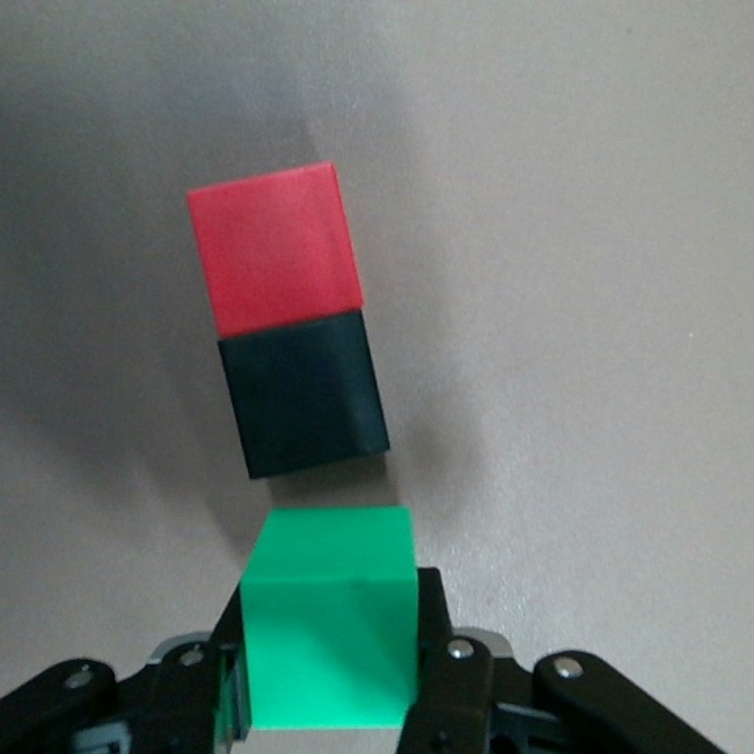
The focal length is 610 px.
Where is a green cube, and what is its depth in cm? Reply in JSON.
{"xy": [332, 636], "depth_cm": 12.0}
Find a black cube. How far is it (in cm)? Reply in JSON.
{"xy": [302, 391], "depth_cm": 13.4}
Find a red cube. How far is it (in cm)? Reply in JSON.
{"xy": [275, 250], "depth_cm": 12.7}
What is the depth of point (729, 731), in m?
0.189
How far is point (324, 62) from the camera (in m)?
0.170
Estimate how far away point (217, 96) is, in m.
0.169
